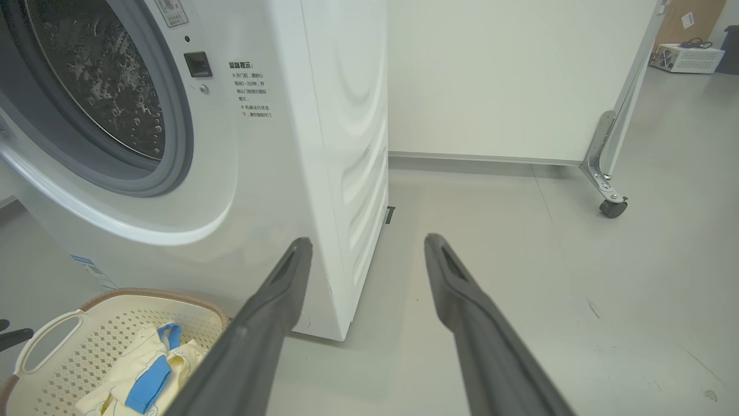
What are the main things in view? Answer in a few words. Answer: Washing machine, basket with clothes, white panel on a wheeled stand, gripper fingers, floor.
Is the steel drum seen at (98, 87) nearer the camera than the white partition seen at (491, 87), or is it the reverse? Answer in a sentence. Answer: The closer one is the steel drum.
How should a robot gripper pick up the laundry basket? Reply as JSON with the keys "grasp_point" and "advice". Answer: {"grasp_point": "the rim or the looped handle", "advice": "Grip firmly, lift slowly and keep it level so nothing inside falls out."}
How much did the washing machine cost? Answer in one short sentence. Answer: The photo doesn't show what it cost, so I can't tell.
